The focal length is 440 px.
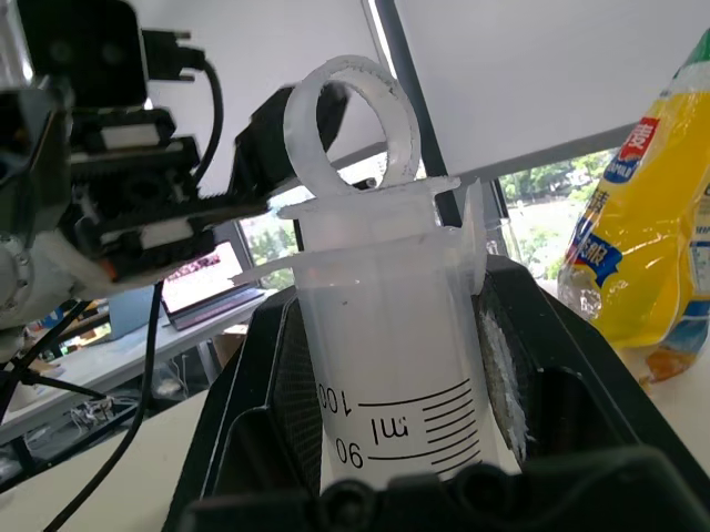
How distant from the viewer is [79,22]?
153 millimetres

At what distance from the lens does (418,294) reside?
75 millimetres

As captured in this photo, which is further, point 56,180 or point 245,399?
point 56,180

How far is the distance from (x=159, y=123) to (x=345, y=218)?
11.9 cm

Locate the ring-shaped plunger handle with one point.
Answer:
(350, 120)

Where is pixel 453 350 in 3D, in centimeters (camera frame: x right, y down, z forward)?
(1.9, 1.5, 7.8)

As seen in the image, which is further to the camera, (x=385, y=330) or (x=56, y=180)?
(x=56, y=180)

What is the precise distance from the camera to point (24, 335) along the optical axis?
0.849 feet

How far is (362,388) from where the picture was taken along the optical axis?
0.08 metres

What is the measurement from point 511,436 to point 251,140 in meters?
0.15

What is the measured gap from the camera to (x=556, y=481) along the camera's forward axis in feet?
0.17

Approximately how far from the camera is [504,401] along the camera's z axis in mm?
76

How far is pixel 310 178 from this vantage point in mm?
81

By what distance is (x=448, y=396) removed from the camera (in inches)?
3.08

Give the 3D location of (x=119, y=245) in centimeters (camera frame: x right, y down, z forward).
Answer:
(-8.7, -0.8, 16.4)

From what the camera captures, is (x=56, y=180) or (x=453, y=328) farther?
(x=56, y=180)

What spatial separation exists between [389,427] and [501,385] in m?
0.02

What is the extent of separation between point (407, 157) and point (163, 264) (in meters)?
0.12
